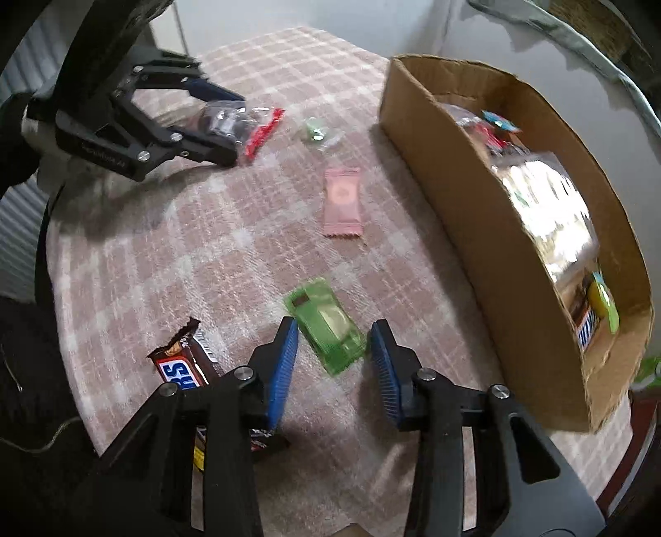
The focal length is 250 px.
Operator: The green packet @ <326, 326> — depth?
a) 66 mm b) 125 mm
Robot: b) 125 mm
Operator: I'd like the distance from the camera to point <475, 352>.
a) 123 mm b) 65 mm c) 232 mm
Robot: a) 123 mm
Operator: distance from point <535, 189> to the green packet @ <326, 326>?
a) 159 mm b) 79 mm
Robot: a) 159 mm
Operator: Which sits in front relative to the camera, point <518, 146> or point <535, 189>?
a) point <535, 189> b) point <518, 146>
Robot: a) point <535, 189>
Operator: Find the distance between point <324, 258> and the camera.
a) 32 mm b) 16 mm c) 140 mm d) 67 mm
Robot: c) 140 mm
Operator: Is point <155, 228> or is point <204, 413> the farther one from the camera?
a) point <204, 413> b) point <155, 228>
Robot: b) point <155, 228>
